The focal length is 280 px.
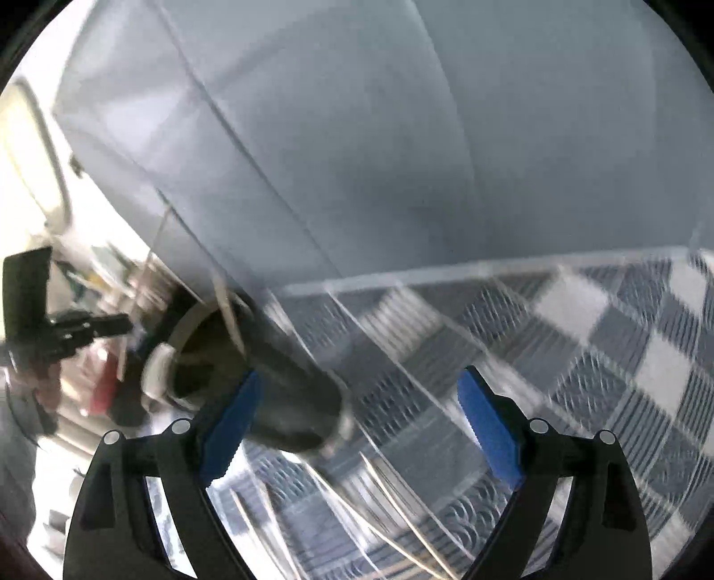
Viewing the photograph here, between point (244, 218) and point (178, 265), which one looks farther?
point (178, 265)

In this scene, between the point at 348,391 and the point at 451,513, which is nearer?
the point at 451,513

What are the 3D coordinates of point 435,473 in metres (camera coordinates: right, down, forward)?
(0.071, 0.158, 0.202)

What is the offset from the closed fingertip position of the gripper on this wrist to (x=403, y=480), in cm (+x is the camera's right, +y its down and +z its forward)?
(4.3, 13.1, 7.9)

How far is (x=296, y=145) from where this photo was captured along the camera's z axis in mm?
232

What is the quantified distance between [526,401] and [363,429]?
16.4 cm

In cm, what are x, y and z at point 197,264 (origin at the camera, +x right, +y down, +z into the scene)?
(-29.6, -6.1, 44.9)

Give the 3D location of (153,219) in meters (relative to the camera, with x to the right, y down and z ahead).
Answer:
(-0.356, -0.136, 0.372)

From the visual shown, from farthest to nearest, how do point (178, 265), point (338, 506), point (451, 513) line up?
point (178, 265) > point (338, 506) > point (451, 513)

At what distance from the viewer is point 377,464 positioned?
0.749 ft

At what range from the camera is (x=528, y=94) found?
139mm

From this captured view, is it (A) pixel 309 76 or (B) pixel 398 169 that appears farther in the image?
(B) pixel 398 169

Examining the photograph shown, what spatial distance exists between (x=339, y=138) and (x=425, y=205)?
0.11 metres

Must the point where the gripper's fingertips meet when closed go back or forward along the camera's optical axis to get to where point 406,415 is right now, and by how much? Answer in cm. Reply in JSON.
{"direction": "forward", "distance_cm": 12.1}

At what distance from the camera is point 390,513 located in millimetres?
190

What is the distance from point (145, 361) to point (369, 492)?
50.4cm

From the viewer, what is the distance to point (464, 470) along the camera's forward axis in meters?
0.19

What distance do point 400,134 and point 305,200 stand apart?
129 millimetres

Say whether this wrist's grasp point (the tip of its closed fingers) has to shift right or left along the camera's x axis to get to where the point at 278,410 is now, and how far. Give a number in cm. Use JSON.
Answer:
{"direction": "left", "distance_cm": 5.9}

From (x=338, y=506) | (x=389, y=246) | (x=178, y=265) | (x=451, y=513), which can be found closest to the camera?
(x=451, y=513)

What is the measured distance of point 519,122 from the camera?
0.531 ft

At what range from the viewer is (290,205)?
29.6 cm

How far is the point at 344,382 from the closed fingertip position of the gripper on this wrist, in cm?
18.2

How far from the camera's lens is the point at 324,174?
254 mm

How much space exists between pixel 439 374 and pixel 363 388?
84mm

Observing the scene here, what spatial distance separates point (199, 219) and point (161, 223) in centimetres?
10.9

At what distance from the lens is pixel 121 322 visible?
0.20 m
